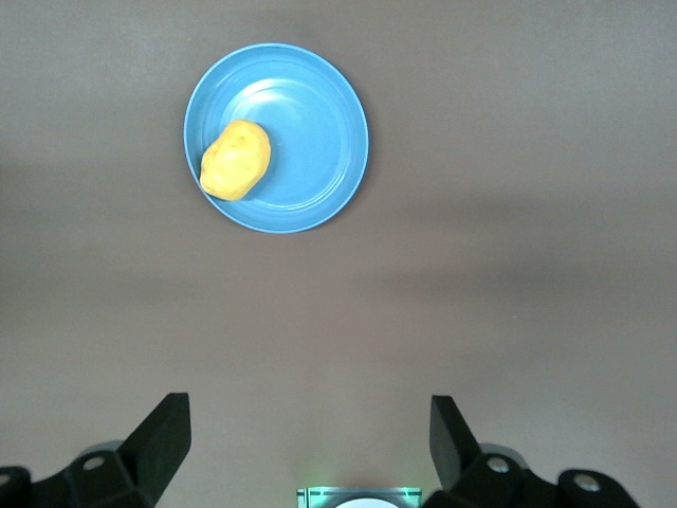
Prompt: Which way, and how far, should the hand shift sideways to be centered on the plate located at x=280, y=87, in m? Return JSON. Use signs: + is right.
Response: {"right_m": -0.052}

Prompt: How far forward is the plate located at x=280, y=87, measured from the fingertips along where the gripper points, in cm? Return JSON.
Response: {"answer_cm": 30.6}

